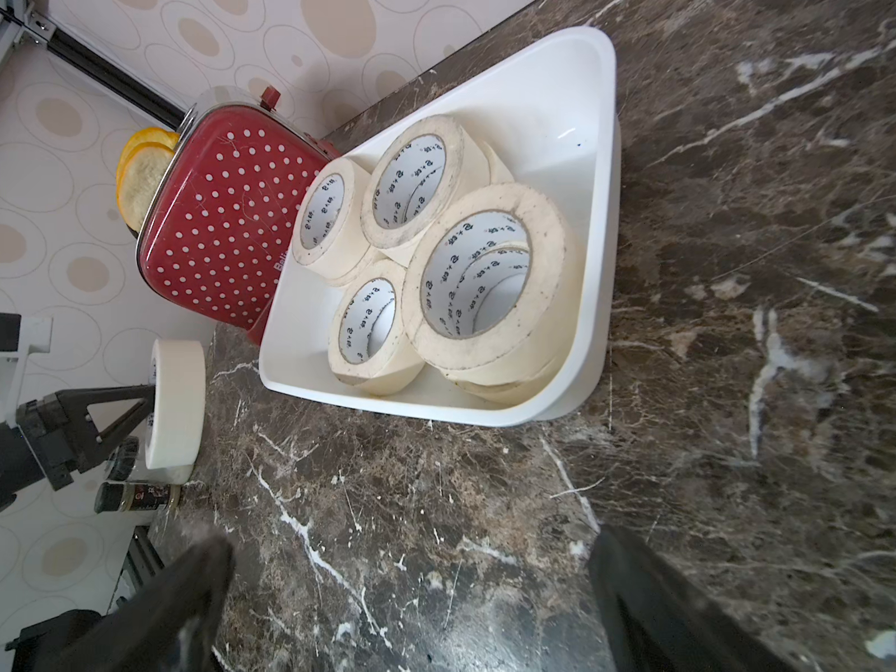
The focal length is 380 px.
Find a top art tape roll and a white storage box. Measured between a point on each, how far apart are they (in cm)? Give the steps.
Top art tape roll: pixel (493, 274), depth ~ 29.8 cm
White storage box: pixel (535, 106), depth ~ 29.4 cm
Gap in the image plane ~ 12.6 cm
Depth gap = 29.8 - 29.4 = 0.4 cm
Straight-line distance = sqrt(gap in the image plane**2 + depth gap**2) = sqrt(12.6**2 + 0.4**2) = 12.6 cm
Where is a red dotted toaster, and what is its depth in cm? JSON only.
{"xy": [213, 241], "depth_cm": 44.6}
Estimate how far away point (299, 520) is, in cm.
39.7
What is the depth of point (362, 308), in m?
0.382
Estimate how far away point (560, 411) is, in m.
0.208
